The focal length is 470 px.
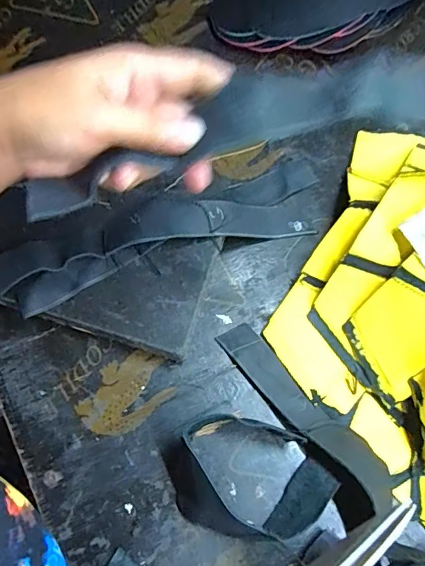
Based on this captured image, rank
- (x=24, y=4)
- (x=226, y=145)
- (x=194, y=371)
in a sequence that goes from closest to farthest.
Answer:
(x=226, y=145)
(x=194, y=371)
(x=24, y=4)

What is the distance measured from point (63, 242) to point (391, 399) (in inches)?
11.60

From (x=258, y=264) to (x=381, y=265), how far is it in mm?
104

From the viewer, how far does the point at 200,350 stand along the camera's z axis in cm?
39.3

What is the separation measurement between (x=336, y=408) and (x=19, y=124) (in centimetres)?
30.2

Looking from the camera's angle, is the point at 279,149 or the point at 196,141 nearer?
the point at 196,141

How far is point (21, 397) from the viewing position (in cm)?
36.0

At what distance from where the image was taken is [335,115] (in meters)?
0.286

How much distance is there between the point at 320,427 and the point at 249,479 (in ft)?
0.231

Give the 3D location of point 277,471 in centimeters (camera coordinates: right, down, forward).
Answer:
(5.1, 15.2, 36.1)

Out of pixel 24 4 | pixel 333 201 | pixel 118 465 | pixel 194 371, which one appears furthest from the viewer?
pixel 24 4

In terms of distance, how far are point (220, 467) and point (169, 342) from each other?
10.6 cm

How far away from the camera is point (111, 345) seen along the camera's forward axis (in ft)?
1.266

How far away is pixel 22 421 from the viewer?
13.93 inches

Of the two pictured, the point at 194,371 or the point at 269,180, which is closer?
the point at 194,371

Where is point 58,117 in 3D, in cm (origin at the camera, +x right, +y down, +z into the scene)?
(-8.2, -8.5, 26.1)

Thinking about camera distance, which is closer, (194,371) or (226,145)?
(226,145)

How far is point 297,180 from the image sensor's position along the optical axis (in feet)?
1.553

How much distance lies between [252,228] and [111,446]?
222 mm

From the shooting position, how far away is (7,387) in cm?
36.3

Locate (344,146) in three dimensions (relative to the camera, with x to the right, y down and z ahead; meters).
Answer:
(0.127, -0.127, 0.490)

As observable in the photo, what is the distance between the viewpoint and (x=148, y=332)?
14.69 inches

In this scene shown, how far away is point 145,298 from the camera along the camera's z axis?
38.4 centimetres
